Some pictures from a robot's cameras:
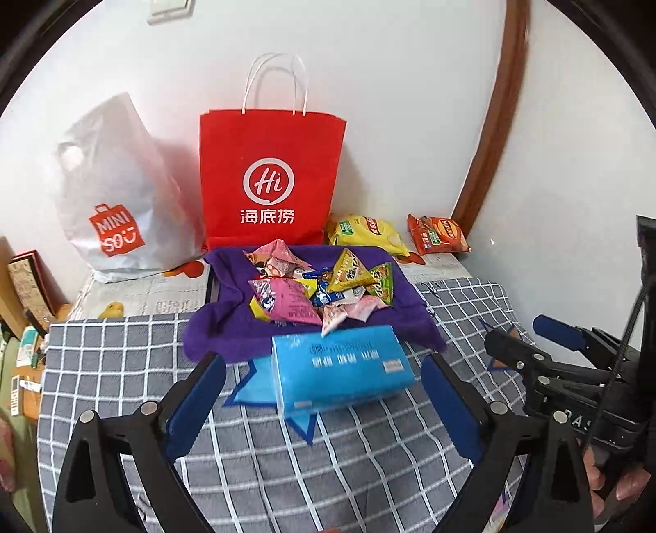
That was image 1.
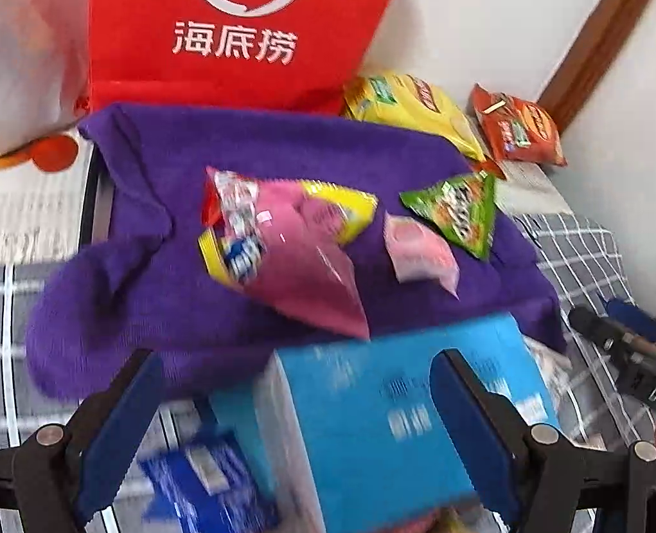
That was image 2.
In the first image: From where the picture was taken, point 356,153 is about 19.6 inches away.
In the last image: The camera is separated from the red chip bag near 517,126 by 19.5 inches.
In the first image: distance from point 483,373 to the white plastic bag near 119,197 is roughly 24.9 inches
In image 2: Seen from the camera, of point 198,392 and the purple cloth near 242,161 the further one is the purple cloth near 242,161.
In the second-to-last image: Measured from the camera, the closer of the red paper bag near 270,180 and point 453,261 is the red paper bag near 270,180.
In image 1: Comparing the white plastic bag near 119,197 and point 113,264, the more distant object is point 113,264.
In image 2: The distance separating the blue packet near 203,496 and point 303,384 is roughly 2.7 inches.
